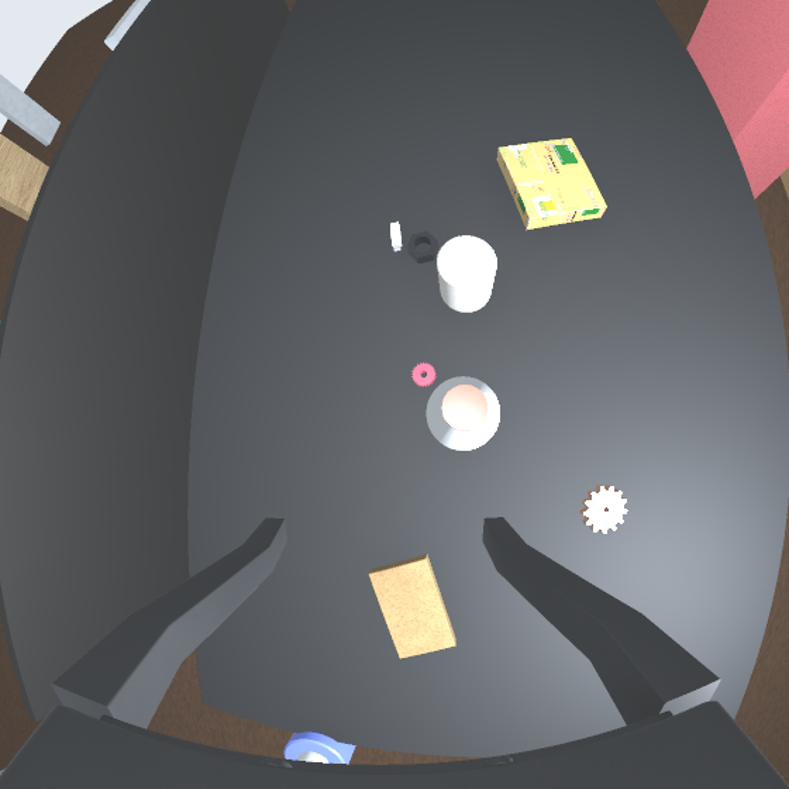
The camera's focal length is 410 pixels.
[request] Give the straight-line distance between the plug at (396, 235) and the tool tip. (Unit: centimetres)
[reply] My estimate: 39.7 cm.
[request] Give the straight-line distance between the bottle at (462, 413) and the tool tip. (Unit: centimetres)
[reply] My estimate: 12.8 cm.
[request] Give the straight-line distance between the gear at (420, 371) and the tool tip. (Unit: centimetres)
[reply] My estimate: 29.8 cm.
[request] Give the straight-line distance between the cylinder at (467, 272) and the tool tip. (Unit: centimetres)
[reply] My estimate: 29.2 cm.
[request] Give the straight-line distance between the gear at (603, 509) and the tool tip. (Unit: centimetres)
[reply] My estimate: 33.6 cm.
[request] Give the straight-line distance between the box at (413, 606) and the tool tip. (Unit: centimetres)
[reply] My estimate: 30.5 cm.
